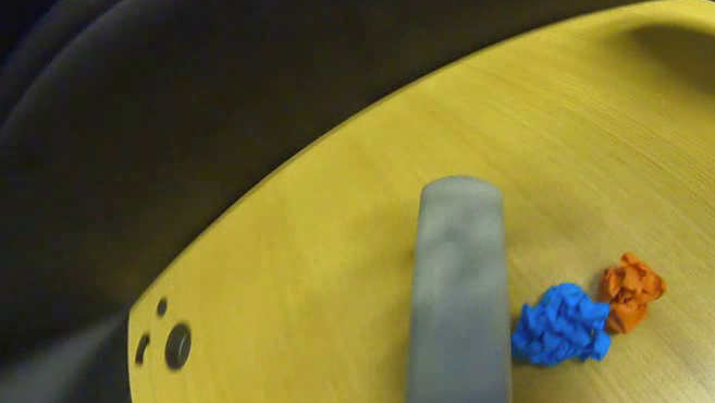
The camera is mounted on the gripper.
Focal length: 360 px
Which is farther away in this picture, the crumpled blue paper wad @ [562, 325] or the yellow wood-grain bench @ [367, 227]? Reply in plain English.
Depth comparison of the crumpled blue paper wad @ [562, 325] and the yellow wood-grain bench @ [367, 227]: the farther is the yellow wood-grain bench.

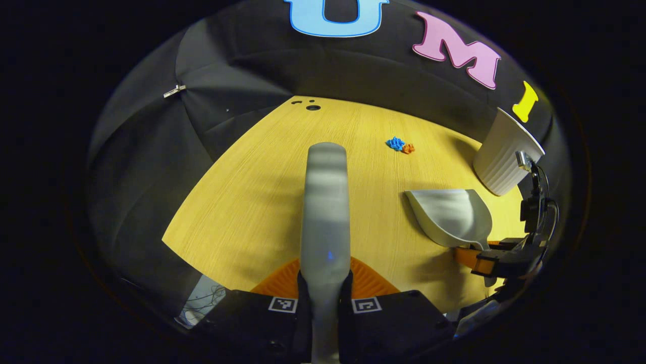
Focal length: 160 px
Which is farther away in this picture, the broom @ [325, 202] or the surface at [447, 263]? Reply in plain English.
Depth comparison of the broom @ [325, 202] and the surface at [447, 263]: the farther is the surface at [447, 263].

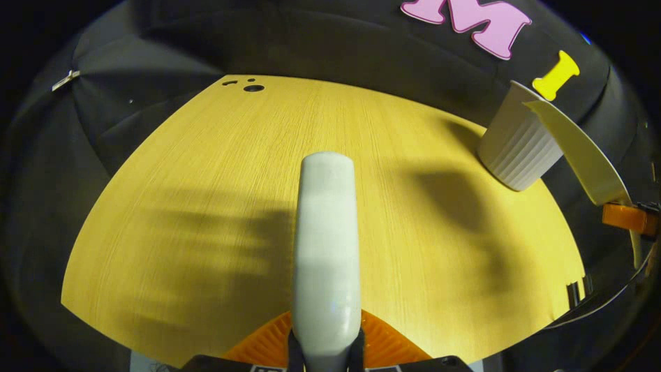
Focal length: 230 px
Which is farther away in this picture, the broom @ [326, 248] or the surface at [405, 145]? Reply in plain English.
Depth comparison of the broom @ [326, 248] and the surface at [405, 145]: the farther is the surface at [405, 145].

